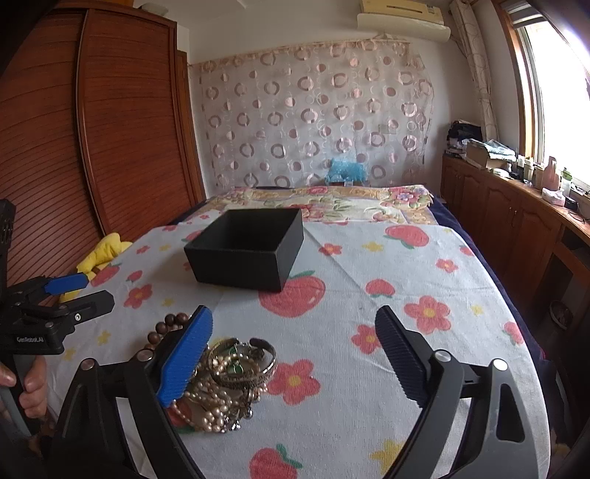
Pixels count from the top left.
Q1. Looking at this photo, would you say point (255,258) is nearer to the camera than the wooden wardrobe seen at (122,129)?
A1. yes

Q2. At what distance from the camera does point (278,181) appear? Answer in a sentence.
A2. It's about 2202 mm away.

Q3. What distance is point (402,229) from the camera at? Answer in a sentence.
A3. Its depth is about 369 mm.

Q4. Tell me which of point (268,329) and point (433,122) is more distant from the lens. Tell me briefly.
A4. Looks like point (433,122).

